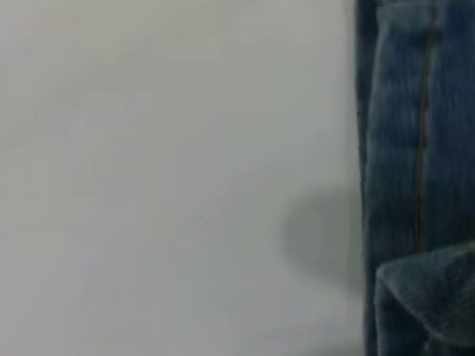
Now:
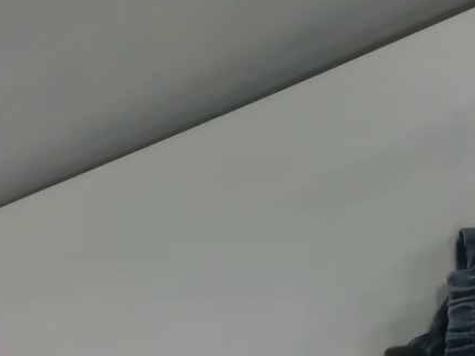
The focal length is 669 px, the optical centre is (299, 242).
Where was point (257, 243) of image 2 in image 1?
[124, 23]
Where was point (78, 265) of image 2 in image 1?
out of view
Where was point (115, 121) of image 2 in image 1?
out of view
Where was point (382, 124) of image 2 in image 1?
out of view
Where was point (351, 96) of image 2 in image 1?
out of view
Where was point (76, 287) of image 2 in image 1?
out of view
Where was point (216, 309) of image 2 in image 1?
[45, 205]
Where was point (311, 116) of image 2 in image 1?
out of view
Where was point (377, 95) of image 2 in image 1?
out of view
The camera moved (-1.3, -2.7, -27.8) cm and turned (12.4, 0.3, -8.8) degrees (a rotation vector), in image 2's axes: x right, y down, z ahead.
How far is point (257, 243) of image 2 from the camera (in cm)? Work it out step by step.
In image 1: (124, 23)
Lens distortion: small
Corrected for the turn = (124, 23) rotated by (-12.4, -0.3, 8.8) degrees = (152, 151)
Parallax in x = 152 - 257 = -105 px
Pixels from centre = 152 - 299 = -147 px
Depth = (focal length * move right - pixels from centre * move ahead) / parallax = (669 * (-1.3) - (-147) * (-27.8)) / (-105) = (-869.7 - 4086.6) / (-105) = -4956.3 / (-105) = 47.2 cm
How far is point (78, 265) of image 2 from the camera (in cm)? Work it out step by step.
In image 1: out of view, so can't triangulate
Depth: about 50.2 cm
